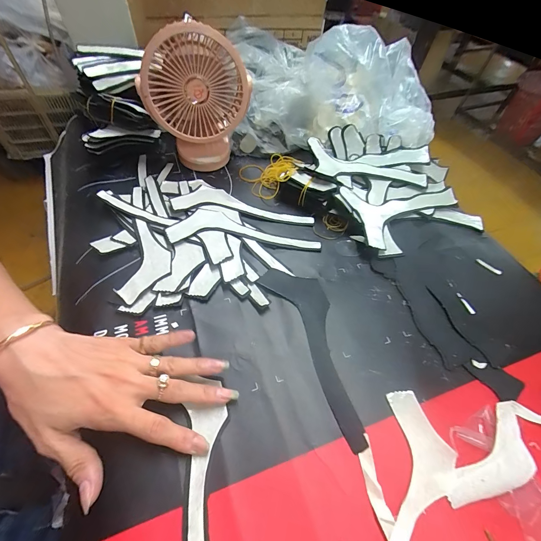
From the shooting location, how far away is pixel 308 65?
456 millimetres

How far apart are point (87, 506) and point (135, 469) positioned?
0.120 ft

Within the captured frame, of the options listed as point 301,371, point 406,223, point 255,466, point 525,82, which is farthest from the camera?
point 525,82

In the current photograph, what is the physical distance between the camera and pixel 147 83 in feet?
1.12

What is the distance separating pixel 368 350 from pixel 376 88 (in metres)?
0.42

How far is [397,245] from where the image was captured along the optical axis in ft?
1.20

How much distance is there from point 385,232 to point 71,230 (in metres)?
0.45

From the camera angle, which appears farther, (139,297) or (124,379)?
(139,297)

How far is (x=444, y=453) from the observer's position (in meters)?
0.23

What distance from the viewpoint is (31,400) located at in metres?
0.20

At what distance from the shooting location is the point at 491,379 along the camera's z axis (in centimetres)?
28.0

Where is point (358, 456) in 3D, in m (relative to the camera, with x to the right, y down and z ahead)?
(0.072, 0.152, 0.236)

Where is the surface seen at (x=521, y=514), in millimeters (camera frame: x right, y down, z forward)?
(190, 186, 219)

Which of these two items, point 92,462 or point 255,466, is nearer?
point 92,462

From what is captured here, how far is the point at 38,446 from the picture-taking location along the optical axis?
8.00 inches

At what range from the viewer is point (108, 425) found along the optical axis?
20.9 centimetres

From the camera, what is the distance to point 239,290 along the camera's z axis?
1.041 feet

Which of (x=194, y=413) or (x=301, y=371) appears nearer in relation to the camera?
(x=194, y=413)

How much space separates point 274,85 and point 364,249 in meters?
0.30

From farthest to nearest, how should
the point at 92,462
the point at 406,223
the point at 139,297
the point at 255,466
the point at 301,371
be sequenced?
the point at 406,223 > the point at 139,297 > the point at 301,371 > the point at 255,466 > the point at 92,462

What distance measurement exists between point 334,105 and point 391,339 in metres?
0.35

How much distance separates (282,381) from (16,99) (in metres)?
1.47

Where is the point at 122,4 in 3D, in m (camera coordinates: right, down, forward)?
(-0.230, -0.414, 0.449)
